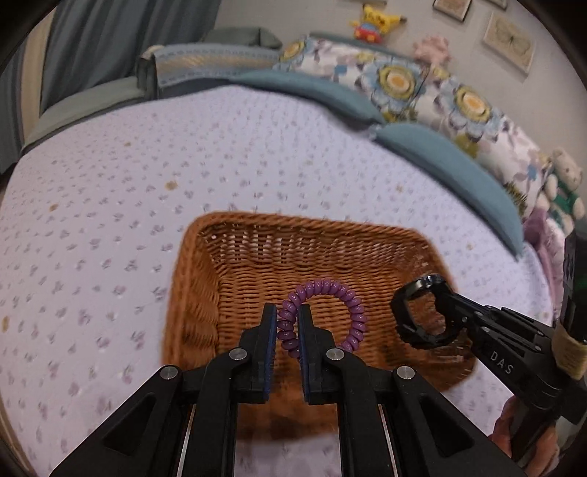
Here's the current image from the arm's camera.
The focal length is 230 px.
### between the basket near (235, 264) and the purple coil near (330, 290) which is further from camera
The basket, I'd say.

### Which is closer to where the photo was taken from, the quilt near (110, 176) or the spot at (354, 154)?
It's the quilt near (110, 176).

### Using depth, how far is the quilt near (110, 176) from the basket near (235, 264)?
~29.8 cm

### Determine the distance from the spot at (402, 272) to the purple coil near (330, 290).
Best guess: 18.7 cm.

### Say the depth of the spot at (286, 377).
Close to 17.2 cm.

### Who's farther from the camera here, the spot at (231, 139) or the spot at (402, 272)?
the spot at (231, 139)

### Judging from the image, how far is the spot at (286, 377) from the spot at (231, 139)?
It's about 46.0 cm.

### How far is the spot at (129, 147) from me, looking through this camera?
The camera is 35.6 cm from the spot at (129, 147).

